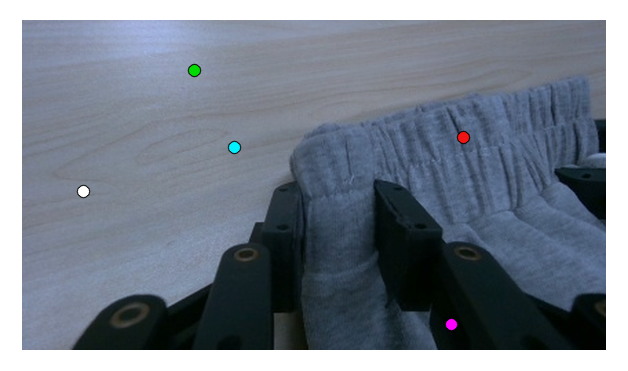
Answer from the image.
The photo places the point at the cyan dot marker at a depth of 128 mm.
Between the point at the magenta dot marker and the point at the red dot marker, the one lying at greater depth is the point at the red dot marker.
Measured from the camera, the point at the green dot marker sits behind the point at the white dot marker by 31 mm.
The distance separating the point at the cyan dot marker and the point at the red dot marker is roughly 108 mm.
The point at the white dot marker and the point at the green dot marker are 70 mm apart.
